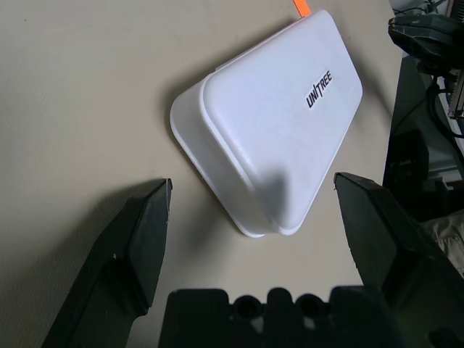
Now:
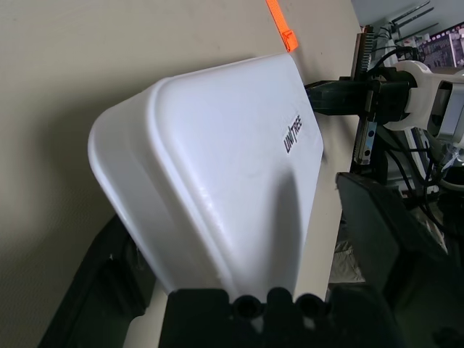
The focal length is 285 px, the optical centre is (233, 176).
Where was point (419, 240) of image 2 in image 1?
on the gripper
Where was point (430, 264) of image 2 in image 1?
on the gripper
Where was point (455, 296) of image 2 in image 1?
on the gripper
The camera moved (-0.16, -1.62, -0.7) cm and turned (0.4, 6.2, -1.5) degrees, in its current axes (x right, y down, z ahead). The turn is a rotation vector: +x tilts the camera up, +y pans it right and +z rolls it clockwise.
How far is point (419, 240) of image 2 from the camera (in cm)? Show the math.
Match in image 1: it moves with the camera, so can't triangulate
Estimated depth ≈ 7.4 cm
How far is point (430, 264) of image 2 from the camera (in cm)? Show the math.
Match in image 1: it moves with the camera, so can't triangulate
Estimated depth ≈ 6.8 cm
